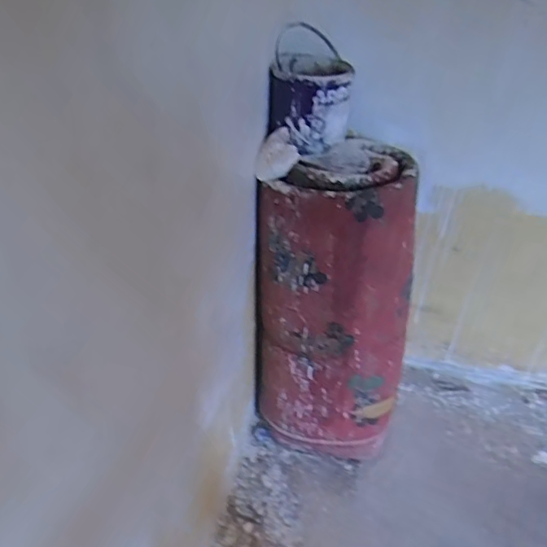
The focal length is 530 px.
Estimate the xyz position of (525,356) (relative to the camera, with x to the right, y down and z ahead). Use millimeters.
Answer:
(798, 264, 1673)

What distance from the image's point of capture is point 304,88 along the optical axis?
1095 mm

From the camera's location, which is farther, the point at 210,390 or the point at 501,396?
the point at 210,390

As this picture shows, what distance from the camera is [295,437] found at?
1508mm

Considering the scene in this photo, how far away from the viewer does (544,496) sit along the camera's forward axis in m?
1.465

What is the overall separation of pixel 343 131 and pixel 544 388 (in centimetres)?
113.2

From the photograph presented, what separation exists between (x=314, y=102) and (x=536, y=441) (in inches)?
47.92

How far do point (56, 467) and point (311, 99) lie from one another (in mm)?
1832

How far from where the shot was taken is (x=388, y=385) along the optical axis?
1.421 meters

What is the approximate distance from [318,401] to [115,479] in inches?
45.16

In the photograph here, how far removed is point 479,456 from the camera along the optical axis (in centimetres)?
155.6

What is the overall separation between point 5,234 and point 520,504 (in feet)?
6.649

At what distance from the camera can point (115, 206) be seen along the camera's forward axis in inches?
68.13

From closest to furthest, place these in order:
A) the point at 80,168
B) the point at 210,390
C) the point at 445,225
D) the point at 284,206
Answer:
the point at 284,206 → the point at 445,225 → the point at 80,168 → the point at 210,390

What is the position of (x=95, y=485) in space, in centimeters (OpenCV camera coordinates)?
(-71.4, 85.1, 212.0)

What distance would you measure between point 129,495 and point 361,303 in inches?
56.88

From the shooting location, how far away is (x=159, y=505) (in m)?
2.121

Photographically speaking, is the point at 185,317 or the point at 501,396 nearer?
the point at 501,396

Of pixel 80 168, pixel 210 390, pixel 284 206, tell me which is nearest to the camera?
pixel 284 206

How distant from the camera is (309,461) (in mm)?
1527

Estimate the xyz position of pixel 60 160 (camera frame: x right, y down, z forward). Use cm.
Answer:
(-70.7, -37.4, 175.3)

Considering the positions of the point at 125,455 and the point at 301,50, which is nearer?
the point at 301,50

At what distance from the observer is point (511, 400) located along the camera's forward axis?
1.706m
